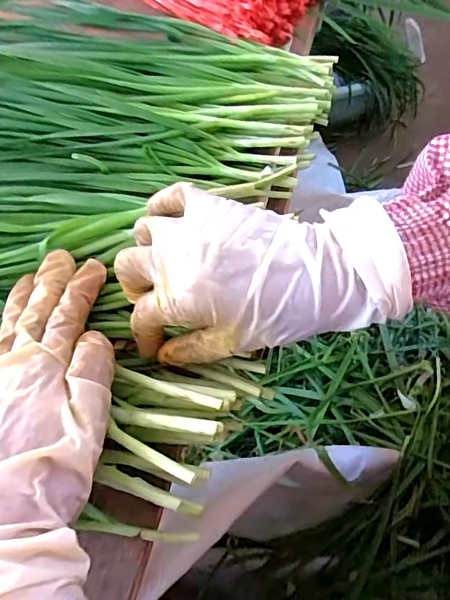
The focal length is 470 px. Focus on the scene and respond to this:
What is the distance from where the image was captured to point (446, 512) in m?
0.460

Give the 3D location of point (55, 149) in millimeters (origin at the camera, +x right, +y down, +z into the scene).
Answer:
(-125, -116, 387)

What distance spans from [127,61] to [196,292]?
0.278 m

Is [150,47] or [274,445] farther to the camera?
[274,445]

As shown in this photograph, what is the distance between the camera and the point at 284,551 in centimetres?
52.8

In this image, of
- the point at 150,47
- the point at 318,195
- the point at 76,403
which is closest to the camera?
the point at 76,403

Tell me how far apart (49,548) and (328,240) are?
17.2cm

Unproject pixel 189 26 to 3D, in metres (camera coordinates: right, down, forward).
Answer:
(-0.028, -0.247, 0.434)

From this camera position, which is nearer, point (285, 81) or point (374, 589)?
point (285, 81)

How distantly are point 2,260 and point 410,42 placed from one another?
953mm

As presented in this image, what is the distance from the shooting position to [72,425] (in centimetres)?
21.6

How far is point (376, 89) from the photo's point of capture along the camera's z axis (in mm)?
920

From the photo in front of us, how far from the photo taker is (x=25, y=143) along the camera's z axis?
392 mm

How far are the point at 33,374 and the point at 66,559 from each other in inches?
3.19

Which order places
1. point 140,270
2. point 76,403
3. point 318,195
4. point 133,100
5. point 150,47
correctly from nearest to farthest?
point 76,403 < point 140,270 < point 133,100 < point 150,47 < point 318,195

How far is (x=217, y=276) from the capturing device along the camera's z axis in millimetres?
223

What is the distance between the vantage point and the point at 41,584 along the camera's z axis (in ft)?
0.595

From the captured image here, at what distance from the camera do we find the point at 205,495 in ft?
1.065

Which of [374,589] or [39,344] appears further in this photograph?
[374,589]

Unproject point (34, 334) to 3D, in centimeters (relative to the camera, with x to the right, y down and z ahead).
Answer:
(-9.5, 1.7, 26.5)

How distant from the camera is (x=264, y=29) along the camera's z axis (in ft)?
1.432

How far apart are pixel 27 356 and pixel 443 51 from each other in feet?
3.882

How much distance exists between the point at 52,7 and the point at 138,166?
0.923 ft
